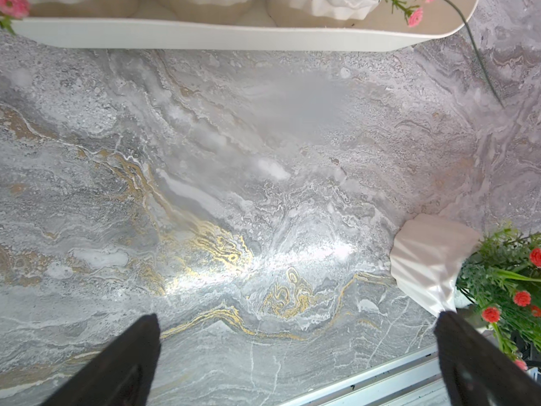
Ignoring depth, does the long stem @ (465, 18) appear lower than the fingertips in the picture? No
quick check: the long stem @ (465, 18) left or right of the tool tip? Right
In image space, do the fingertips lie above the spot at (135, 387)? Yes
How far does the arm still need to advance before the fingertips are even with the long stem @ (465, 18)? ~7.5 inches
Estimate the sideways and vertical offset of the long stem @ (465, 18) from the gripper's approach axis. Right 5.2 inches; up 3.2 inches
